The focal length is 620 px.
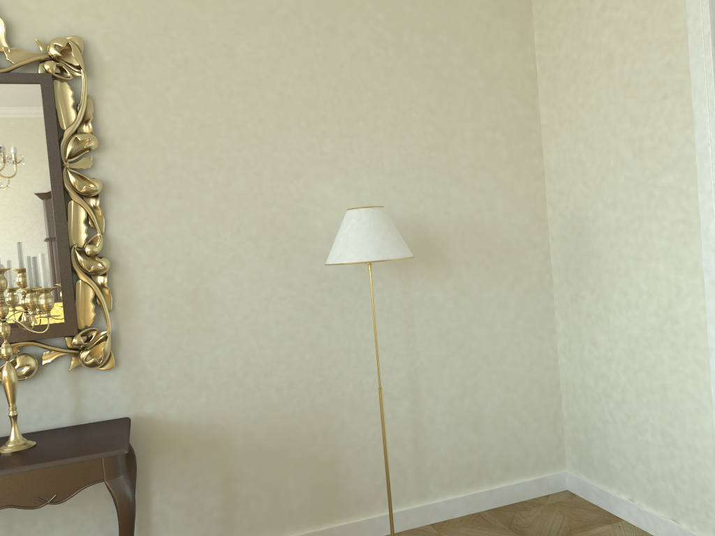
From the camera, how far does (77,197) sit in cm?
249

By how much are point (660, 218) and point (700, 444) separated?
933 millimetres

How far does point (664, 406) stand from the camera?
104 inches

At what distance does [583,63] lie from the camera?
2929mm

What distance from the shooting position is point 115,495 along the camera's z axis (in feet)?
6.83

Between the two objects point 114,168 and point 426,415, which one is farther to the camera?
point 426,415

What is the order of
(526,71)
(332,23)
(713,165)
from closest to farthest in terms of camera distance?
(713,165) < (332,23) < (526,71)

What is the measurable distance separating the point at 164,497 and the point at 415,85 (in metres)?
2.22

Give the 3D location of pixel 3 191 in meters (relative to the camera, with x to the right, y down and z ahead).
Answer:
(-1.38, -0.30, 2.41)

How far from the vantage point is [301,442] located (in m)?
2.85

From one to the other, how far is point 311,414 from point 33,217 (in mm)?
1444

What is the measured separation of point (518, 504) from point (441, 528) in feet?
1.54

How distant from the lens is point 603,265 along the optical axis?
2923 mm

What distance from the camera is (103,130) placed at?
2.57m

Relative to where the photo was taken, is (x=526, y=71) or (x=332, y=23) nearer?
(x=332, y=23)

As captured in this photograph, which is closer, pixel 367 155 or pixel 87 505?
pixel 87 505

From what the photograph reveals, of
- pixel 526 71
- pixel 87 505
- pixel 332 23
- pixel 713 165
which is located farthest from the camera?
pixel 526 71

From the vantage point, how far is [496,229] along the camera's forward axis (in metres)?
3.19

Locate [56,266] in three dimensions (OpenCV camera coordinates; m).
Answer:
(-1.20, -0.01, 2.47)

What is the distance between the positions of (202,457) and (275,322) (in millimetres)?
665

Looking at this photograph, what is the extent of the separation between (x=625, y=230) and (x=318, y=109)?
4.91 feet

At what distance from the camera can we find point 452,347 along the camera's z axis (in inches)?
122

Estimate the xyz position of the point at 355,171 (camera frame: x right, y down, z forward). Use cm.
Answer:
(-1, -46, 293)
